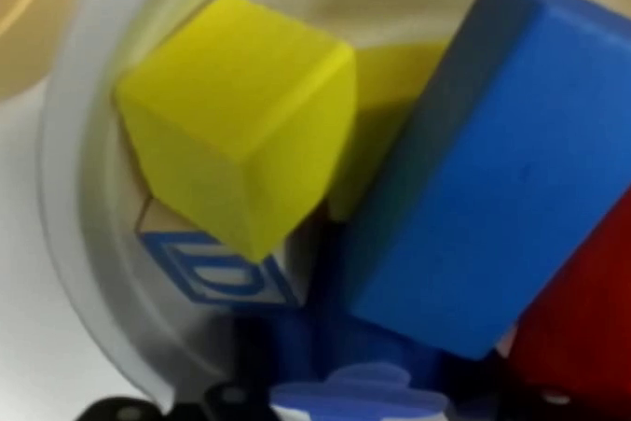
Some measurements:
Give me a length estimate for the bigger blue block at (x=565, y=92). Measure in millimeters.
Probably 63 millimeters.
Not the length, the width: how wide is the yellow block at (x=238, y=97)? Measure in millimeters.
I'd put it at 41 millimeters.
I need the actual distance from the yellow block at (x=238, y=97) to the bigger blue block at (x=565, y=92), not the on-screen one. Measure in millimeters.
Close to 52 millimeters.
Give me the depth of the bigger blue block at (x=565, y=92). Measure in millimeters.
Somewhere near 101 millimeters.
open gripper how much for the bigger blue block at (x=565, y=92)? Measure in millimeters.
Best guess: 35 millimeters.
